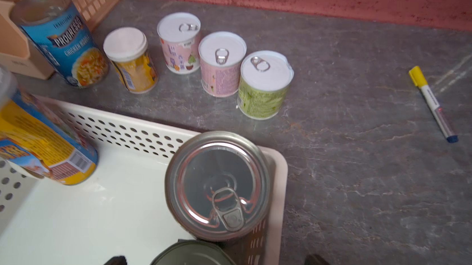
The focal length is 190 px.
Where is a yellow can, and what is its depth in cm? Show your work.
Pixel: (126, 43)
Opposite edges: (116, 69), (147, 51)
Size in the image = sqrt((147 - 116)^2 + (69 - 51)^2) = 36 px
True size ≈ 5.9 cm
Depth = focal length * true size / size in the image = 190 * 5.9 / 36 = 31.1 cm
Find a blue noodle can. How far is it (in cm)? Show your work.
Pixel: (45, 15)
Opposite edges: (43, 54), (83, 20)
Size in the image = sqrt((83 - 43)^2 + (54 - 20)^2) = 52 px
True size ≈ 7.9 cm
Depth = focal length * true size / size in the image = 190 * 7.9 / 52 = 28.9 cm
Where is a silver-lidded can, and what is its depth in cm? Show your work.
Pixel: (218, 183)
Opposite edges: (218, 131), (218, 241)
Size in the image = 241 - 131 = 110 px
True size ≈ 8.4 cm
Depth = focal length * true size / size in the image = 190 * 8.4 / 110 = 14.5 cm
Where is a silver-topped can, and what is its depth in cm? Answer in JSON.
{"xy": [222, 47], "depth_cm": 30.1}
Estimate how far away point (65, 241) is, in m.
0.24
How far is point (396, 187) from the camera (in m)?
0.26
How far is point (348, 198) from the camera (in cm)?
25.3
